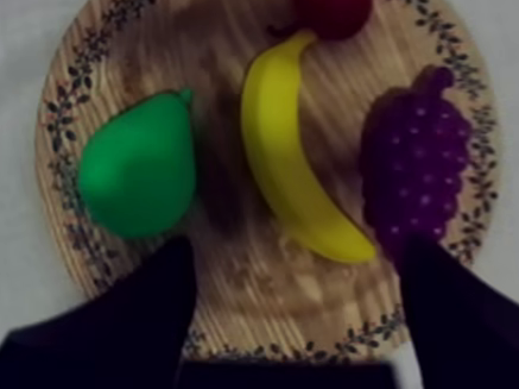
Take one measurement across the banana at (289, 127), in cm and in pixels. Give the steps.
True size: about 12.3 cm
Edge pixels: (268, 48), (325, 256)
Apparent size = sqrt((325 - 268)^2 + (256 - 48)^2) = 216 px
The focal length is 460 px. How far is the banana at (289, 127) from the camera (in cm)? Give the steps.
Distance from the camera = focal length * true size / apparent size = 460 * 12.3 / 216 = 26.2 cm
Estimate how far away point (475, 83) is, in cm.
30.8
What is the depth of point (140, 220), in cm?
21.7
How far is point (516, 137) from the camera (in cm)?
33.2
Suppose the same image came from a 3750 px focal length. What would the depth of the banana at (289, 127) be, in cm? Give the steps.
Distance from the camera = focal length * true size / apparent size = 3750 * 12.3 / 216 = 213.5 cm
